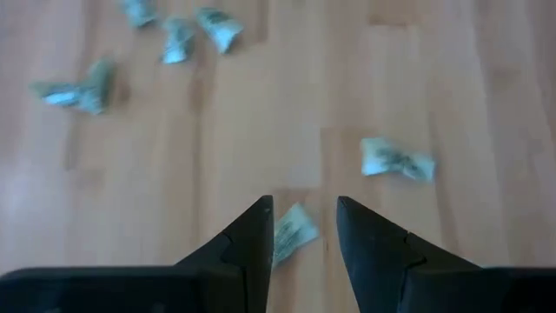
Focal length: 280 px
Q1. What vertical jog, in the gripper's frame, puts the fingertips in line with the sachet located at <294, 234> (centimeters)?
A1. Go 7.1 centimeters down.

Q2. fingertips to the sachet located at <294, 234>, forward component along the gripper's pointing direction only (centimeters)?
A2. The sachet located at <294, 234> is 8.4 centimeters ahead.

